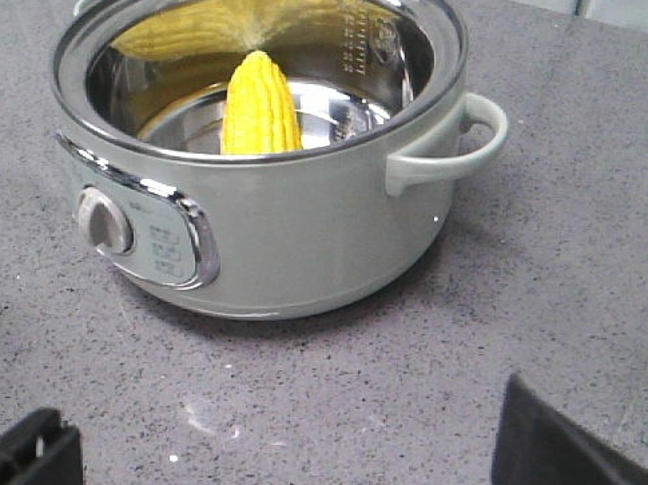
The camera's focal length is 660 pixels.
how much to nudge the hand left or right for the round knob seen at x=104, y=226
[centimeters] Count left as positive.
9.5
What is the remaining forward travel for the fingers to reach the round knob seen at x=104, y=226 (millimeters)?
243
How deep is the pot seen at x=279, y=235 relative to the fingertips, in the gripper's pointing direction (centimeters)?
22.1
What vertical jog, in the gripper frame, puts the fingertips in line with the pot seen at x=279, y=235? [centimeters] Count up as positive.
-3.0
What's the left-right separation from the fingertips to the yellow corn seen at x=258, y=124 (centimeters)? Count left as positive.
1.3
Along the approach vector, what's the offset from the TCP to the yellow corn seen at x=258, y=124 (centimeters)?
30.5
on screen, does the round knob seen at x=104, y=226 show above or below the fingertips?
above
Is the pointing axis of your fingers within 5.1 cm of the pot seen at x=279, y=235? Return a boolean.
true
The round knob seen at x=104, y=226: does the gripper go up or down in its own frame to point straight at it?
down
